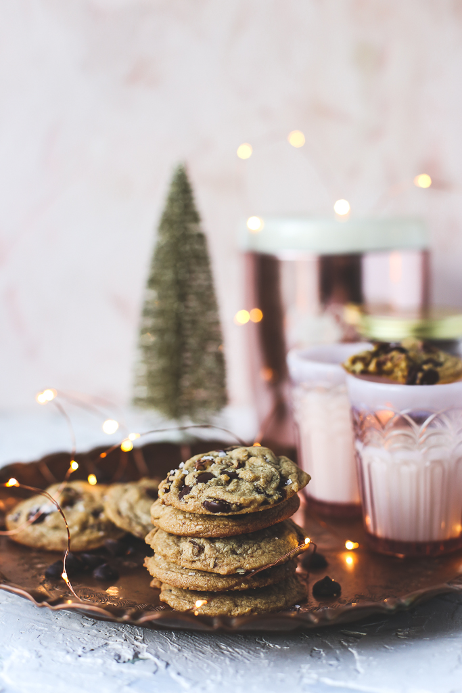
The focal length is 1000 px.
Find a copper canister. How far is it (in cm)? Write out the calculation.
Position in the image: (320, 291)
Edge pixels: (252, 378), (389, 218)
Size in the image = sqrt((389 - 252)**2 + (378 - 218)**2) = 211 px
True size ~ 15.0 cm
Depth = focal length * true size / size in the image = 1000 * 15.0 / 211 = 71.1 cm
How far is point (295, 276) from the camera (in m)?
0.708
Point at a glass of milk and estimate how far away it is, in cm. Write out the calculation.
Position in the image: (325, 426)
Edge pixels: (316, 346), (335, 515)
Size in the image = sqrt((335 - 316)**2 + (515 - 346)**2) = 170 px
True size ~ 10.3 cm
Depth = focal length * true size / size in the image = 1000 * 10.3 / 170 = 60.6 cm
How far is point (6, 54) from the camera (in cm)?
80.0
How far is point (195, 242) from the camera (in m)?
0.710
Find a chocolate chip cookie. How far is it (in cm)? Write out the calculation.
Position in the image: (228, 549)
Edge pixels: (155, 553), (304, 542)
Size in the image = sqrt((304 - 155)**2 + (553 - 542)**2) = 149 px
True size ~ 7.2 cm
Depth = focal length * true size / size in the image = 1000 * 7.2 / 149 = 48.3 cm
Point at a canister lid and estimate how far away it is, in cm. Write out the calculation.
Position in the image: (332, 235)
Edge pixels: (241, 236), (427, 235)
Size in the image = sqrt((427 - 241)**2 + (236 - 235)**2) = 186 px
True size ~ 13.1 cm
Depth = focal length * true size / size in the image = 1000 * 13.1 / 186 = 70.4 cm
